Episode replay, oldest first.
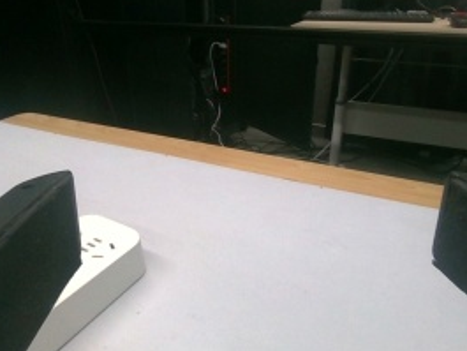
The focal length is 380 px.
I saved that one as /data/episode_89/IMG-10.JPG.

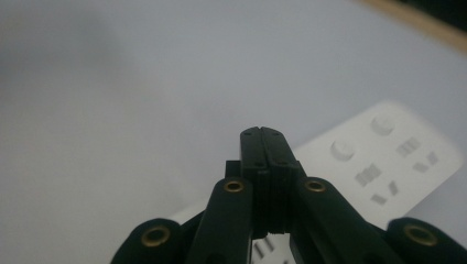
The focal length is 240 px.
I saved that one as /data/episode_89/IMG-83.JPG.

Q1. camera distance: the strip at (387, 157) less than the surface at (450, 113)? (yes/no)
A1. Yes.

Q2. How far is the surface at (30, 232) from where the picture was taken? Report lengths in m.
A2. 0.14 meters.

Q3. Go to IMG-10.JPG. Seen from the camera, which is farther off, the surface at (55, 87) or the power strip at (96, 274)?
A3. The surface at (55, 87).

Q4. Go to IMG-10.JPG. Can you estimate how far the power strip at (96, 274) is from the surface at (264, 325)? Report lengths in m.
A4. 0.12 meters.

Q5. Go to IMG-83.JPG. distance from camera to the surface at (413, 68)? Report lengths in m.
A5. 0.25 meters.

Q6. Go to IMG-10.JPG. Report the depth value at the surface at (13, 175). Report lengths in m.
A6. 0.43 meters.

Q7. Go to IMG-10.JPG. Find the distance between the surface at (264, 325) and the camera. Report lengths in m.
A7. 0.25 meters.

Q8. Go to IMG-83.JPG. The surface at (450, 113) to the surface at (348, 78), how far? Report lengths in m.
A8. 0.09 meters.

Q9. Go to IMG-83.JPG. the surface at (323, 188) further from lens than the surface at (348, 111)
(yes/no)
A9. No.

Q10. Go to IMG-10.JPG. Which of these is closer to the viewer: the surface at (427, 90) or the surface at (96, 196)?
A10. The surface at (96, 196).

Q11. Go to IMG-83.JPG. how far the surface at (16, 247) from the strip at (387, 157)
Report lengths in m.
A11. 0.23 meters.

